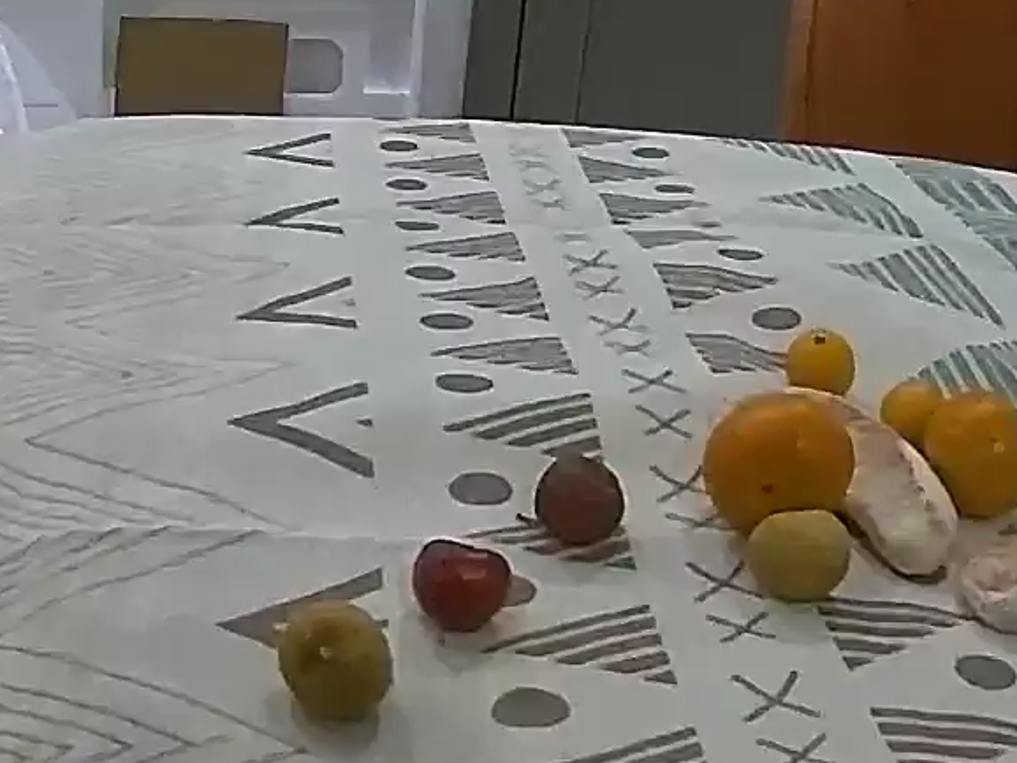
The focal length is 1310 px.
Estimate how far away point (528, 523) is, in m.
0.378
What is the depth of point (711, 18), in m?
1.818
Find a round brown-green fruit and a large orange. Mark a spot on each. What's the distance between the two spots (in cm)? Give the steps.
Round brown-green fruit: pixel (801, 552), depth ≈ 35.2 cm
Large orange: pixel (782, 450), depth ≈ 36.7 cm
Gap across the image ≈ 2.8 cm
Depth gap = 36.7 − 35.2 = 1.5 cm
Distance = √(gap across the image² + depth gap²) = √(2.8² + 1.5²) = 3.2 cm
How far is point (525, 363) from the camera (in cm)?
44.0
